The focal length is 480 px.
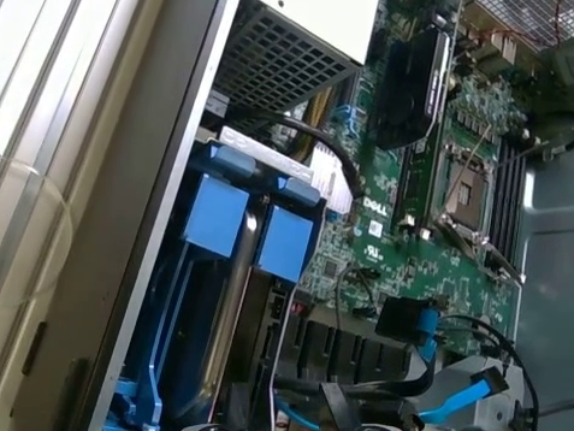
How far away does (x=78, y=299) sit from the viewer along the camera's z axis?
19.6 cm

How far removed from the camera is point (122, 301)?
140 mm

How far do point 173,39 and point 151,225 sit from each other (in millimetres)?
121

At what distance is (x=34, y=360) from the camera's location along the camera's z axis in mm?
250

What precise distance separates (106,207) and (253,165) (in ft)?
0.280

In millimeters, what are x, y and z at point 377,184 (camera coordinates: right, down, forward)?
(75, -26, 406)

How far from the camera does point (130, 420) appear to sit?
6.77 inches

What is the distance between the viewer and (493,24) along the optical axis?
1.538 feet

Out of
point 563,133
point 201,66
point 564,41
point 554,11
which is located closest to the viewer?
point 201,66

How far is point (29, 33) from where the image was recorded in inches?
11.62

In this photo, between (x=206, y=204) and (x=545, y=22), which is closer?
(x=206, y=204)

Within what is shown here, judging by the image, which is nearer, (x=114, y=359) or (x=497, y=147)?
(x=114, y=359)

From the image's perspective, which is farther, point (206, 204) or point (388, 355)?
point (388, 355)

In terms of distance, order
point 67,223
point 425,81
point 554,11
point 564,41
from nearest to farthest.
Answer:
point 67,223 < point 425,81 < point 554,11 < point 564,41

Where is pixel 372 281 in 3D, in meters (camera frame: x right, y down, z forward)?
(0.069, 0.053, 0.391)

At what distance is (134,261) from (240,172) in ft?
0.180

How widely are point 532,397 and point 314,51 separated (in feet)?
0.974

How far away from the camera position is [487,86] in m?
0.502

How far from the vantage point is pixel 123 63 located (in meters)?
0.326

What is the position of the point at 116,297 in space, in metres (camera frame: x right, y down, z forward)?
(-0.052, 0.025, 0.141)

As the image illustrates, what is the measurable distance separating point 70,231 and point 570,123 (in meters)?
0.486

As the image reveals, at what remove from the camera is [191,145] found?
15.9 centimetres

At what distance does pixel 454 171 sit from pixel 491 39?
13.6cm
